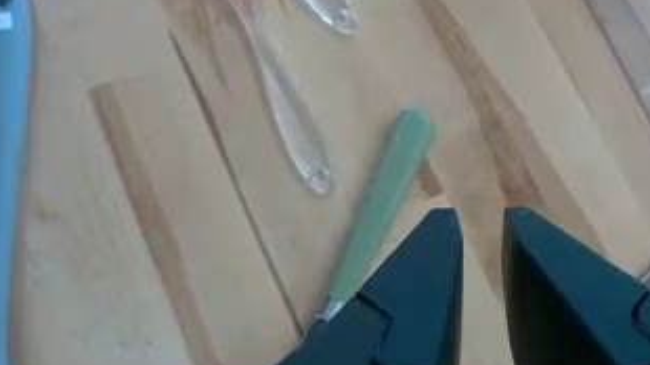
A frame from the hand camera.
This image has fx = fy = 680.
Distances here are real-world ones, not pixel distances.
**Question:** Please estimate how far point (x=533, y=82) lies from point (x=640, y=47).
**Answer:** ~6.6cm.

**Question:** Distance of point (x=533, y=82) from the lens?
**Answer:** ~33.6cm.

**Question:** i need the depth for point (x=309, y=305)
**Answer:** ~30.9cm.

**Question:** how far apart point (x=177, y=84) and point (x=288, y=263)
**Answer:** ~9.8cm.

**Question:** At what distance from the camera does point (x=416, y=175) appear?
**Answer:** ~32.3cm.

